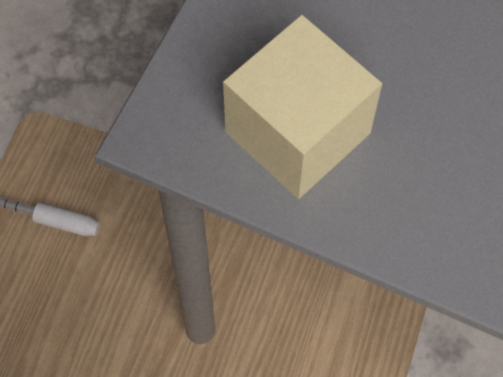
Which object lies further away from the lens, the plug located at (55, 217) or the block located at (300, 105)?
The plug
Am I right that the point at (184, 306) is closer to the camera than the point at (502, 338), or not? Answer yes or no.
No
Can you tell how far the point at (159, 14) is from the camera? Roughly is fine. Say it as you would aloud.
Seventy-five centimetres
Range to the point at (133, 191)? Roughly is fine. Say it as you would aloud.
Seventy centimetres
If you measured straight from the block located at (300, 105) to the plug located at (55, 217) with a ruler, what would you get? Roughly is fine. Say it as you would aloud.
Thirty-four centimetres
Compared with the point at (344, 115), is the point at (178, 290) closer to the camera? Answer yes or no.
No
